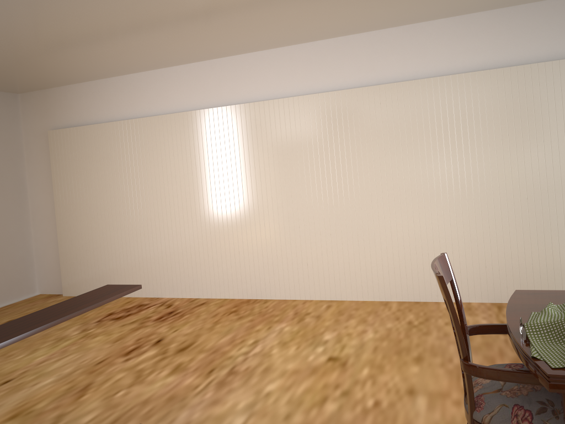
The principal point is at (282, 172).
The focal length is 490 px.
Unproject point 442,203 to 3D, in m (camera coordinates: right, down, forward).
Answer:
(1.39, 0.26, 4.22)

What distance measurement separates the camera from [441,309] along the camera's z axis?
4.04 meters

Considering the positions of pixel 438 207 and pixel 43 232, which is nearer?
pixel 438 207

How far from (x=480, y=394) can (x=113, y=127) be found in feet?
15.7

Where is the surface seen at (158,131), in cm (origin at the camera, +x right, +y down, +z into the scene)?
(-132, -44, 518)

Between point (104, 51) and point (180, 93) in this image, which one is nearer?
point (104, 51)

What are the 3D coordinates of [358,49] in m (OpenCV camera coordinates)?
(0.70, -1.13, 4.48)

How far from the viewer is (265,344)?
11.8 feet

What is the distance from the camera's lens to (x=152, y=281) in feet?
17.4

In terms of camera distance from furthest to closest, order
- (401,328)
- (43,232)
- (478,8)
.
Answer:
(43,232) > (478,8) > (401,328)

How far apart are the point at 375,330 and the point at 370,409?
3.85ft

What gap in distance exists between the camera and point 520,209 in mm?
4009

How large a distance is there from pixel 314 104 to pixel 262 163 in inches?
30.1

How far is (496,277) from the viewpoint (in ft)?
13.4

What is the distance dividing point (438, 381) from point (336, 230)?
1924 mm

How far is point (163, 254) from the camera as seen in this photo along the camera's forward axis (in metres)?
5.23

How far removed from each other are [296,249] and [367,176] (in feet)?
3.23

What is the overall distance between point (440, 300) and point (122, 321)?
2.87 metres

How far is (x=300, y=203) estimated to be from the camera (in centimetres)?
467

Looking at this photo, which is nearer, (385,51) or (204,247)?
(385,51)

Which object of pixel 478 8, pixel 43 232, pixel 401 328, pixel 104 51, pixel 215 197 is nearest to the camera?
pixel 401 328

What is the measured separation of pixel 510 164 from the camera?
402 cm

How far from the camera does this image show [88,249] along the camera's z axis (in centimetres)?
558
